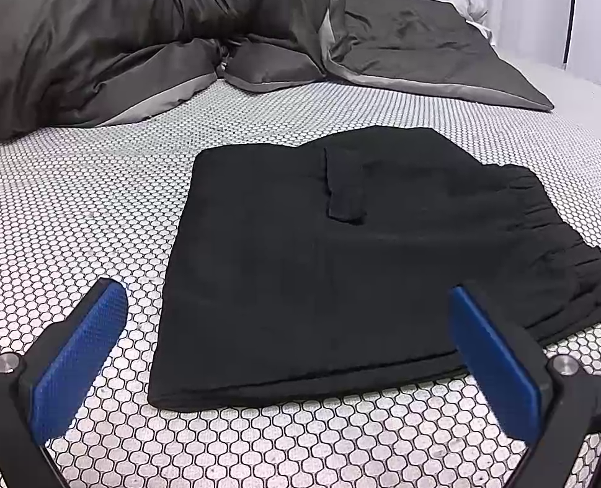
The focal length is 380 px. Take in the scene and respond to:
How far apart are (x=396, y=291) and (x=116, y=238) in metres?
0.255

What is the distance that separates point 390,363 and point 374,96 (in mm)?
652

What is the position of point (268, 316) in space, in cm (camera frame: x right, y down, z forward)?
(-1.8, 4.2, 21.8)

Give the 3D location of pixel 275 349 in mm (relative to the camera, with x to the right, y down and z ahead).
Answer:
(-13, 57, 200)

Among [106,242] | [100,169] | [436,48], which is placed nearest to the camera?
[106,242]

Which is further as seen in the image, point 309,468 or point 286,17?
point 286,17

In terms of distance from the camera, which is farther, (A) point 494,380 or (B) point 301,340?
(B) point 301,340

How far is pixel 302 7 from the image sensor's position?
0.744 meters

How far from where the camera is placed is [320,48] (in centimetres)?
78.5

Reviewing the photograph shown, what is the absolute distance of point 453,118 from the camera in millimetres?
617

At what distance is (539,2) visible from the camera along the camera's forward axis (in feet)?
5.788

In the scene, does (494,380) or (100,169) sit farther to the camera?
(100,169)

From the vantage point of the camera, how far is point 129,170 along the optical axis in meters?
0.460

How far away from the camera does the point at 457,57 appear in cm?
78.0

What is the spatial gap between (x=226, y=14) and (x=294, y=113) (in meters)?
0.350

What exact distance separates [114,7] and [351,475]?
0.766 metres

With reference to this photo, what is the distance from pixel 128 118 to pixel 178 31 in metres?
0.257

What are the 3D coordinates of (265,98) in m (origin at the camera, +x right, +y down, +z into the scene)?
(-0.066, -0.279, 0.701)

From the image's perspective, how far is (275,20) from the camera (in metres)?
0.760

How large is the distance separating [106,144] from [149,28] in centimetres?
28.9

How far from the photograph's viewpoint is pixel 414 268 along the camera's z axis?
245 millimetres

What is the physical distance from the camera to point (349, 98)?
0.704 meters

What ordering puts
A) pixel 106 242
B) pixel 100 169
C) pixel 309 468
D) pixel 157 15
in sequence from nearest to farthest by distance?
pixel 309 468, pixel 106 242, pixel 100 169, pixel 157 15
